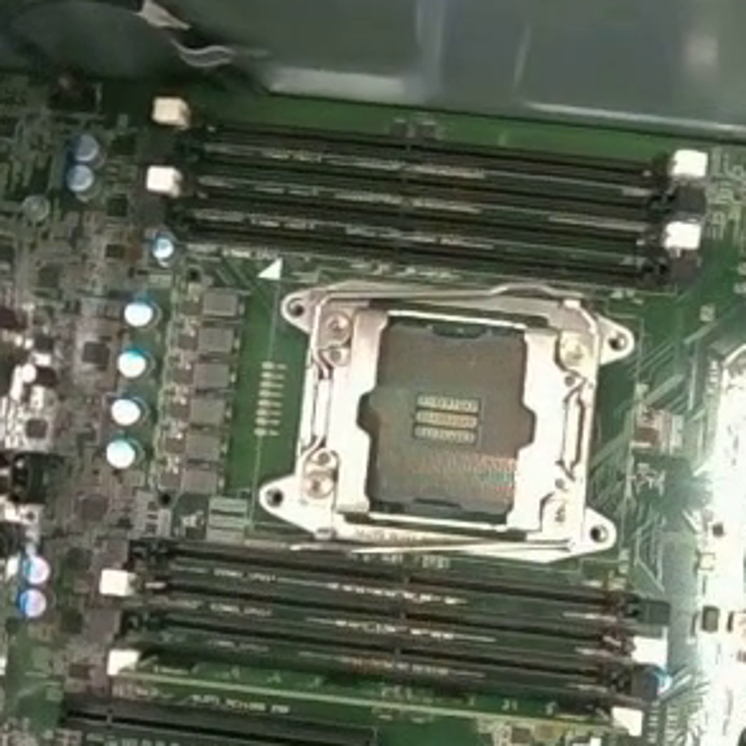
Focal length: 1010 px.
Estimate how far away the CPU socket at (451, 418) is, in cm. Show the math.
Actual span ≈ 8.3 cm
Endpoints: (304, 409), (591, 427)
Span in the image = √((591 − 304)² + (427 − 409)²) = 288 px
Distance from the camera = focal length × actual span / span in the image = 1010 × 8.3 / 288 = 29.1 cm
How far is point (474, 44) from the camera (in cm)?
25.8
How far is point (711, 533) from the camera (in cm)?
29.1
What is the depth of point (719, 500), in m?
0.291
